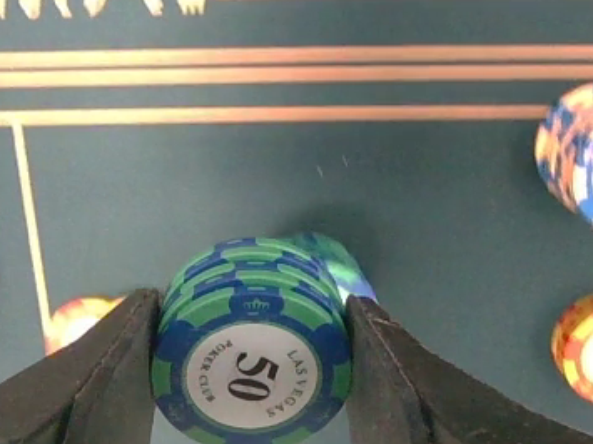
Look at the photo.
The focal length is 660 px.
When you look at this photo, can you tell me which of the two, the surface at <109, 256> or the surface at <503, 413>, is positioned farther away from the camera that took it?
The surface at <109, 256> is the farther one.
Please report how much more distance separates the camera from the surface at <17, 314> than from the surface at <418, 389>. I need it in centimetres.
The surface at <17, 314> is 15.3 centimetres farther back.
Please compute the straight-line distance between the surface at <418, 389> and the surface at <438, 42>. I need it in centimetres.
About 14.9 centimetres apart.
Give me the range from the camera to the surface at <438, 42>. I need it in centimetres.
Approximately 21.2 centimetres.
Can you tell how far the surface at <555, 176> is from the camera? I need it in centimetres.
I'd estimate 21.6 centimetres.
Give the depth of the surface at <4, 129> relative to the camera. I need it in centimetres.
21.8 centimetres, roughly.
